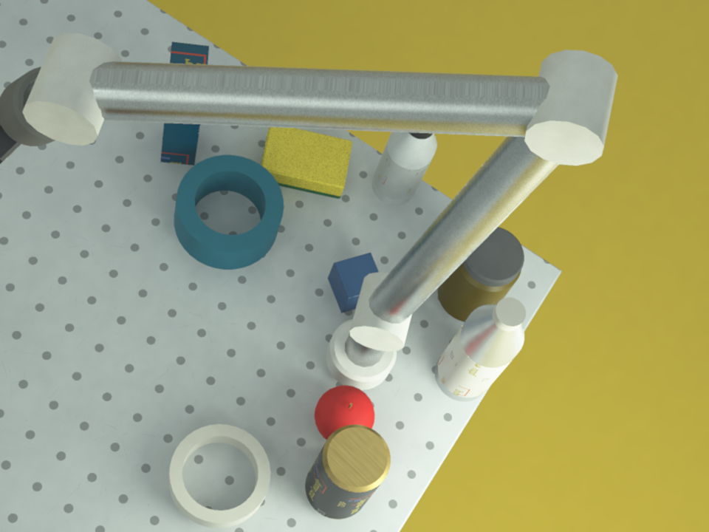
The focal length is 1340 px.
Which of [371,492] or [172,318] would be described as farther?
[172,318]

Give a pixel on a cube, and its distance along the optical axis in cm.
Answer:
(350, 279), 142.1 cm

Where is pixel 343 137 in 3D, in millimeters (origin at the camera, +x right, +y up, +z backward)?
(-13, 148, -1538)

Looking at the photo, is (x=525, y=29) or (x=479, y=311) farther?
(x=525, y=29)

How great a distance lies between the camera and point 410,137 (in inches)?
55.15

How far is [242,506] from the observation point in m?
1.324

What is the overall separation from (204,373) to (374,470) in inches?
9.32

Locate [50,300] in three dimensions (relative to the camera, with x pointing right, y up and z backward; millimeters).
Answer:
(-318, -36, -1398)

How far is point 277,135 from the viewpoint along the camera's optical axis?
1490 mm

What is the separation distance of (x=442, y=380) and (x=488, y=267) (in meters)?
0.136

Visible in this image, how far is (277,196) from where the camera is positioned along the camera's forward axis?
1.439 metres

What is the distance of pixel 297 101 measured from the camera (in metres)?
0.918

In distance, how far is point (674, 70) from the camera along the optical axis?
8.152 ft

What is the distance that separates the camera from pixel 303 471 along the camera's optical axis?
1.373m

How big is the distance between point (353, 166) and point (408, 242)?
110 mm

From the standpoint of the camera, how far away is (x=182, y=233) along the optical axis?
4.672 feet

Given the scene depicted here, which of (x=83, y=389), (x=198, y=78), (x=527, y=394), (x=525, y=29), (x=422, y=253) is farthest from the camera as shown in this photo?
(x=525, y=29)

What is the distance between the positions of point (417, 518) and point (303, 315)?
718 mm
